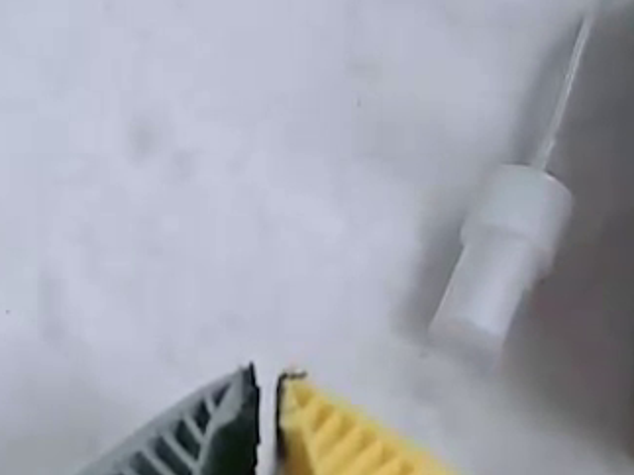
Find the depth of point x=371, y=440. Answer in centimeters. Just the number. 12.1
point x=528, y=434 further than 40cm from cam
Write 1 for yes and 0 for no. 0
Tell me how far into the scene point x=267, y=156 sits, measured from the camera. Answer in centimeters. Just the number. 22.4
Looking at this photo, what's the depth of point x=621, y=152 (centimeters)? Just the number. 21.7
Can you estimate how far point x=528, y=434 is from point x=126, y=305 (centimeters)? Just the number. 9.4
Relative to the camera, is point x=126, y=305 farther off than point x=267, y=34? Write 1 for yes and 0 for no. 0
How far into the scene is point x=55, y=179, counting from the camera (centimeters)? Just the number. 22.6
